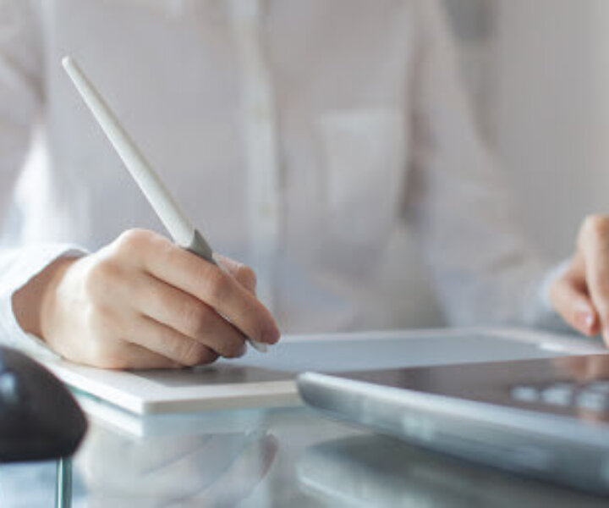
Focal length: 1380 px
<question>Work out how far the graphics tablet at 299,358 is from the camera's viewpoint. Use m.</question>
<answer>0.719 m</answer>
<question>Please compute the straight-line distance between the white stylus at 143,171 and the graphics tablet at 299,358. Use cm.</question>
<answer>13.2 cm</answer>
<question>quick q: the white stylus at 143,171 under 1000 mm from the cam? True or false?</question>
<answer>true</answer>
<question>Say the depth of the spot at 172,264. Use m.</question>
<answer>0.674 m</answer>
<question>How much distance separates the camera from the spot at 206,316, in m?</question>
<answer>0.675 m</answer>
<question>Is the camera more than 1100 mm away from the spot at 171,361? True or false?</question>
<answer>false</answer>
